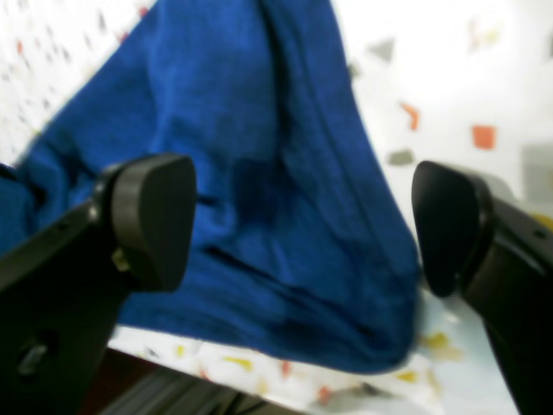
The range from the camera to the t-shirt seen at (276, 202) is 0.147 metres.
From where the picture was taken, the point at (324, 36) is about 0.112 metres away.
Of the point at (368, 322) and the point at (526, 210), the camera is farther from the point at (368, 322).
